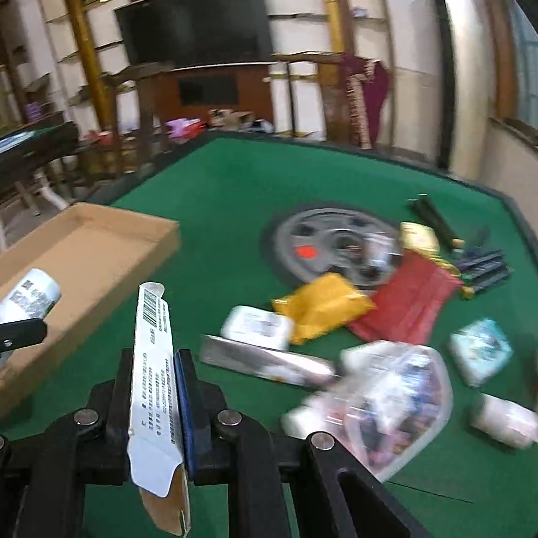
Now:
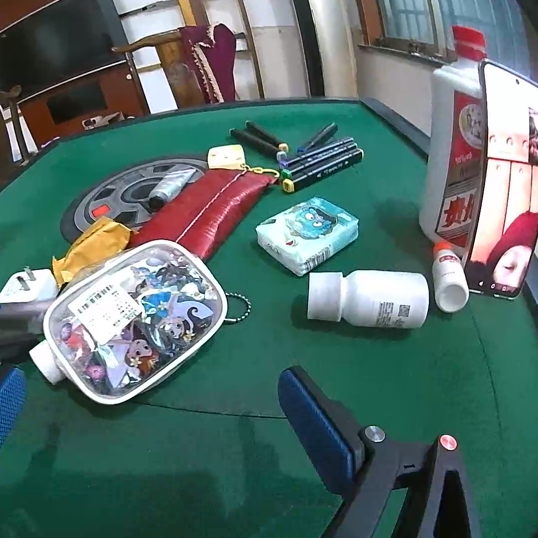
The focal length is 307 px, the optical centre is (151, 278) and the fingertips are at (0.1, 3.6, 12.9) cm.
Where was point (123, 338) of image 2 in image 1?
[397, 430]
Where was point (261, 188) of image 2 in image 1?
[452, 290]
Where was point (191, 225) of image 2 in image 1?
[415, 318]
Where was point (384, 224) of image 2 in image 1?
[520, 355]
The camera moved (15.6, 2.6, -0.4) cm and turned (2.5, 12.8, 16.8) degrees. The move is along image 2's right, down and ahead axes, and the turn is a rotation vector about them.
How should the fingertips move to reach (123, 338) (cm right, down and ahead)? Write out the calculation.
Match in image 1: (397, 430)
Lens distortion: too large to triangulate
Depth: about 15.9 cm
Right of the camera = (x - centre x) * depth / focal length = (123 - 151) * 15.9 / 307 = -1.5 cm
Down from the camera = (y - centre y) * depth / focal length = (338 - 278) * 15.9 / 307 = 3.1 cm
Offset = (right, down, depth) - fingertips = (-1.5, 3.1, 15.9) - (0.1, 3.6, 12.9) = (-1.6, -0.5, 3.0) cm
Would the fingertips close on that exact spot? no
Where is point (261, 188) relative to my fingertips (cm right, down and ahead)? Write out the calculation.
Match in image 1: (452, 290)
Lens distortion: too large to triangulate
Depth: about 28.1 cm
Right of the camera: about 10.9 cm
Down from the camera: about -9.0 cm
Offset = (right, down, depth) - fingertips = (10.9, -9.0, 28.1) - (0.1, 3.6, 12.9) = (10.8, -12.6, 15.2) cm
Would the fingertips close on that exact spot? no
